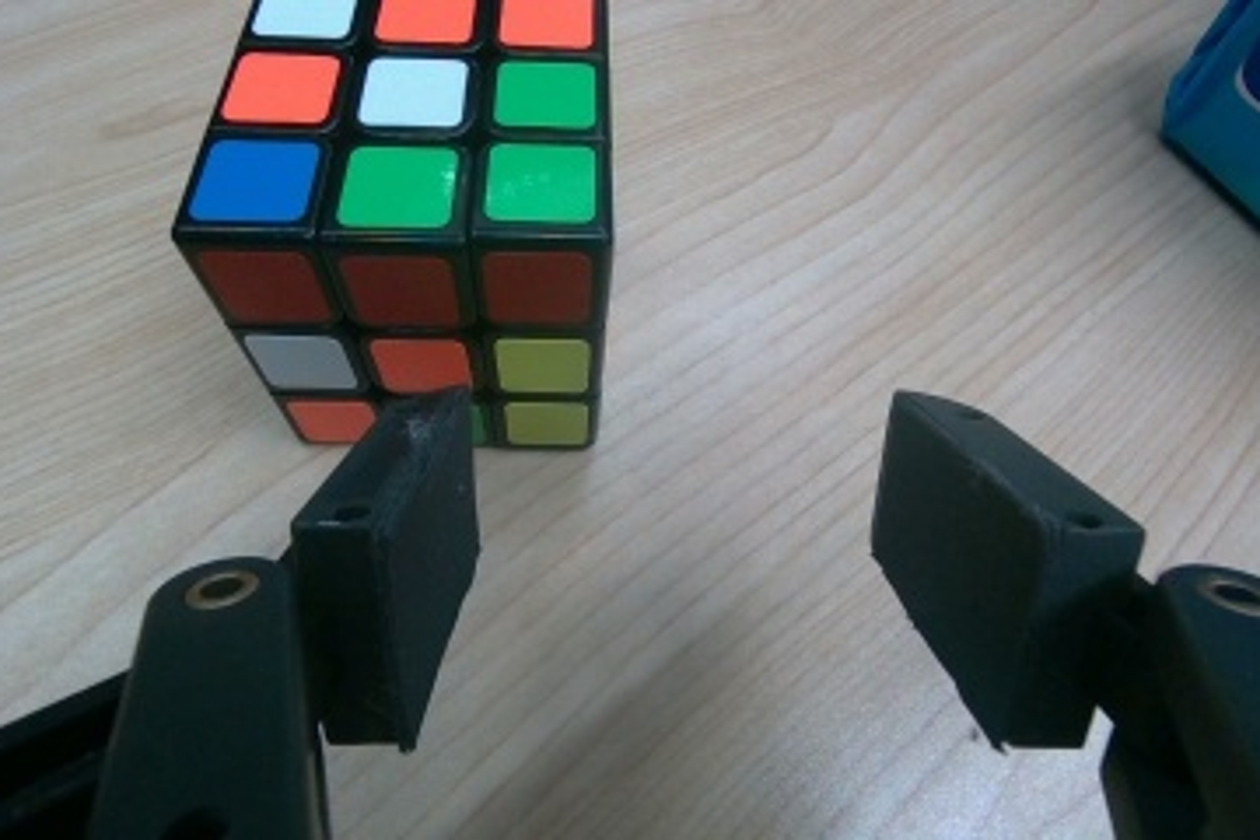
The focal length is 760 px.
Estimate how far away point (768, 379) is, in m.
0.156
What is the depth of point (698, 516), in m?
0.140
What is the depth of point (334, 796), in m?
0.114
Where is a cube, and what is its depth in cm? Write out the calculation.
Location: (400, 211)
Endpoints: (176, 224), (610, 224)
Apparent size = 610 - 176 = 434 px
Actual size: about 5.4 cm
Depth = focal length * actual size / apparent size = 760 * 5.4 / 434 = 9.5 cm
